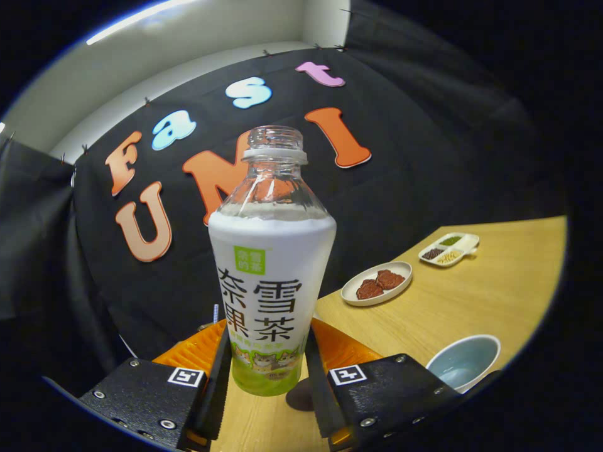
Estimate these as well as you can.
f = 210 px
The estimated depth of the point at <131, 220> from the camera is 618 mm.
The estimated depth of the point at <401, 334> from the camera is 258 mm.
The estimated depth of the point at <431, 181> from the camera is 703 mm.
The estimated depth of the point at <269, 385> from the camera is 101 mm.
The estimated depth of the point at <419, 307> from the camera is 303 mm.
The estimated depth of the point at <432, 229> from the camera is 683 mm.
